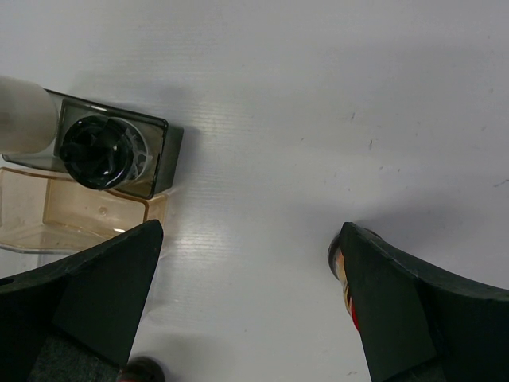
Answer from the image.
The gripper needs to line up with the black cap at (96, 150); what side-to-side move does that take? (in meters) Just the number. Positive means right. -0.128
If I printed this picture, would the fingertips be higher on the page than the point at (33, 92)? no
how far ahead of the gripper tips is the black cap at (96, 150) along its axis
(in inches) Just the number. 4.0
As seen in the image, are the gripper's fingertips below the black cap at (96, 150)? yes
